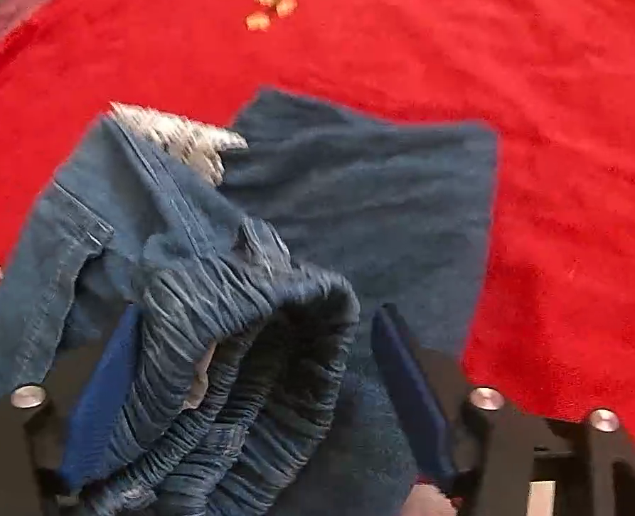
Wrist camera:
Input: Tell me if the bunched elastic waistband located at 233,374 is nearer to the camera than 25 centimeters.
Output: yes
